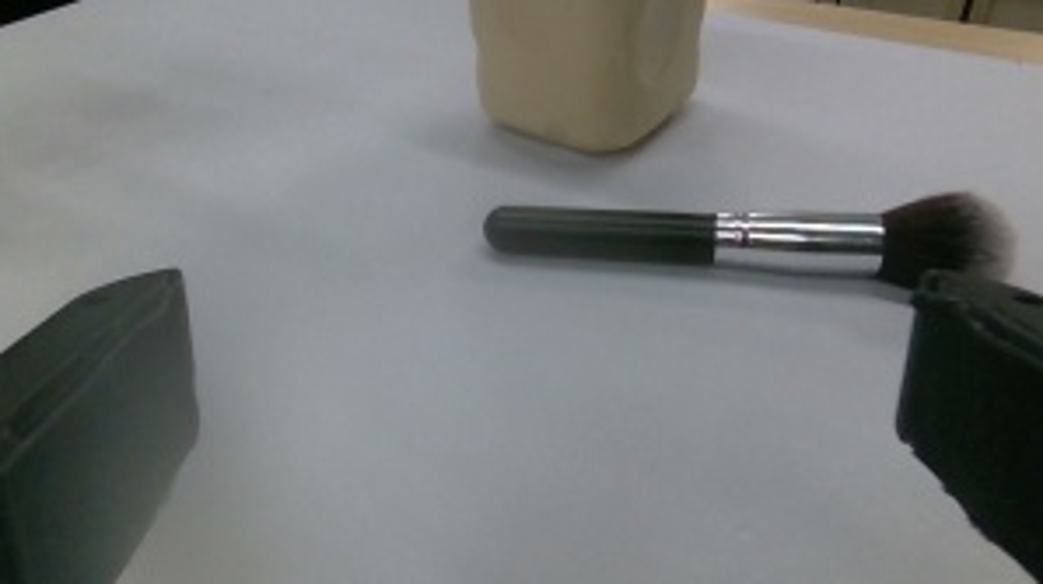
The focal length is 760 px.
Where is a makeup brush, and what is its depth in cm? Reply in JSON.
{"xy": [946, 232], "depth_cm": 22.6}
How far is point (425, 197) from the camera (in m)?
0.307
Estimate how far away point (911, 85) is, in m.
0.350
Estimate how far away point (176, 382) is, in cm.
8.5
